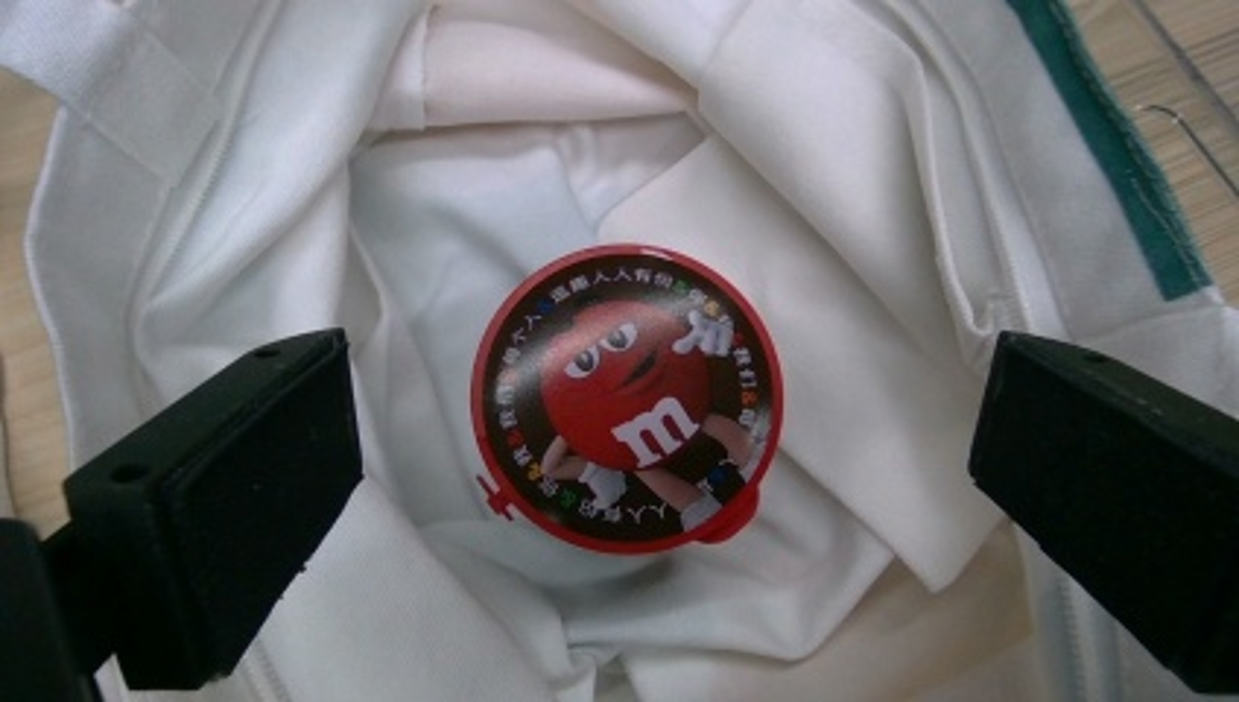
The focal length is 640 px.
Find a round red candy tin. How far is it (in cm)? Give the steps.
Pixel: (629, 390)
Opposite edges: (471, 399), (778, 399)
Apparent size = 778 - 471 = 307 px
Actual size ≈ 6.3 cm
Depth = focal length · actual size / apparent size = 640 · 6.3 / 307 = 13.1 cm
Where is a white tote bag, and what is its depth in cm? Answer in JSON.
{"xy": [328, 162], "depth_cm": 17.0}
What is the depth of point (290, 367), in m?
0.078
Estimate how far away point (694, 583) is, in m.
0.168
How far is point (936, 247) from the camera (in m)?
0.166
